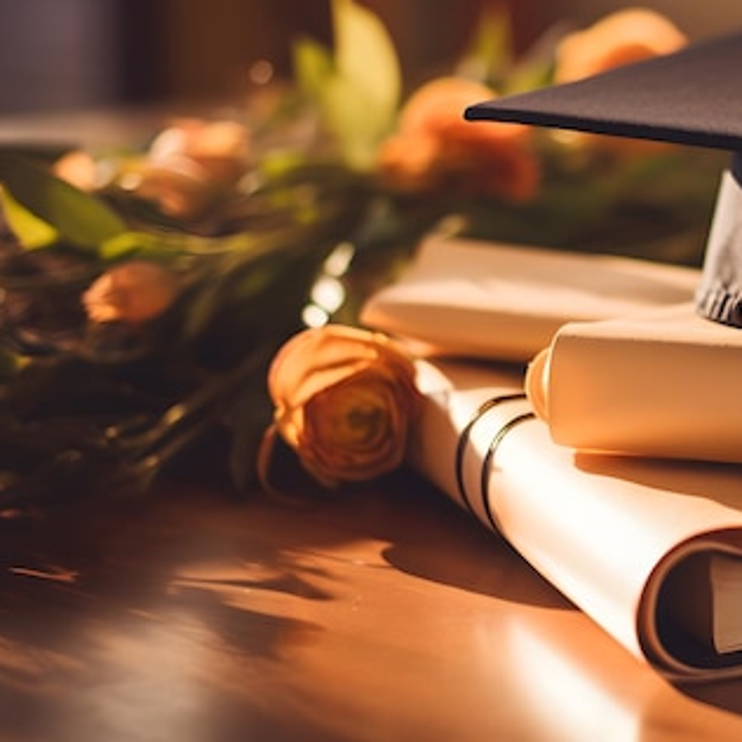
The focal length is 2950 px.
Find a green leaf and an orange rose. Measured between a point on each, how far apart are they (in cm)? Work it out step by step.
Green leaf: at (360, 78), depth ≈ 138.4 cm
Orange rose: at (341, 402), depth ≈ 102.1 cm
Gap in the image plane ≈ 14.8 cm
Depth gap = 138.4 − 102.1 = 36.3 cm
Total distance = √(gap in the image plane² + depth gap²) = √(14.8² + 36.3²) = 39.2 cm
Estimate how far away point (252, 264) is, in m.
1.20
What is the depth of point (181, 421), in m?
1.10
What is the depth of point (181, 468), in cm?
108.9
